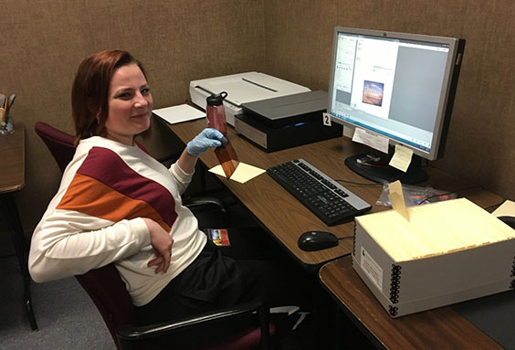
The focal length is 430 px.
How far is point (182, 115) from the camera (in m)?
2.407
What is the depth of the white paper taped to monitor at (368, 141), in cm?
156.9
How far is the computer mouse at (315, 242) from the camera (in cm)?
115.1
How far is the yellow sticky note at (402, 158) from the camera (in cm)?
144.7
